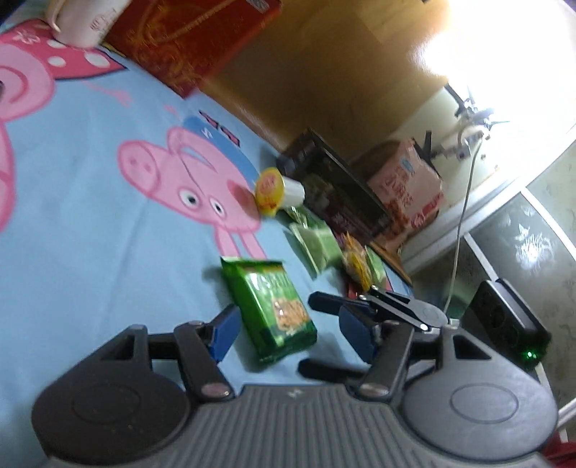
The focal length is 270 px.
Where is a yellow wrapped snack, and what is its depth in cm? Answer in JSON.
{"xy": [355, 261], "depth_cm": 32.6}
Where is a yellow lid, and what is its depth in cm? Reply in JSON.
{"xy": [277, 189], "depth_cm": 26.5}
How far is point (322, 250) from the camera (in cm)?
29.9
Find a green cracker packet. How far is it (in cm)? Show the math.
Location: (274, 309)
Edges: (250, 259), (291, 353)
Apparent size = sqrt((291 - 250)^2 + (353 - 259)^2) = 103 px
True size: about 7.1 cm
Depth = focal length * true size / apparent size = 270 * 7.1 / 103 = 18.6 cm
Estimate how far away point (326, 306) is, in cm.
23.5
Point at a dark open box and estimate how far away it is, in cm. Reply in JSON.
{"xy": [338, 191], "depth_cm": 39.4}
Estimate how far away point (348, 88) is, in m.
0.45
